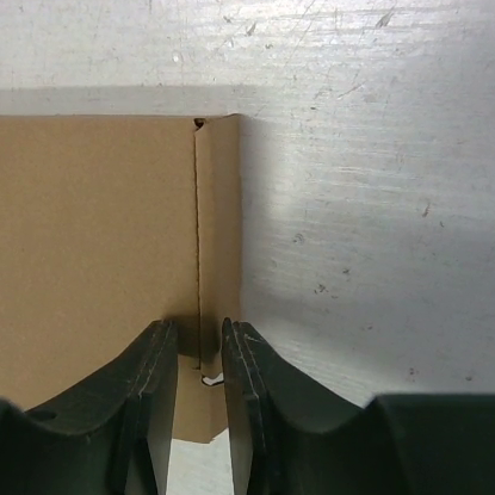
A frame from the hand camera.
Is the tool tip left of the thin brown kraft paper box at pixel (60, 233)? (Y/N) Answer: N
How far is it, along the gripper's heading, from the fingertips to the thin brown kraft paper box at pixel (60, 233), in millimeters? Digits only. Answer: 20
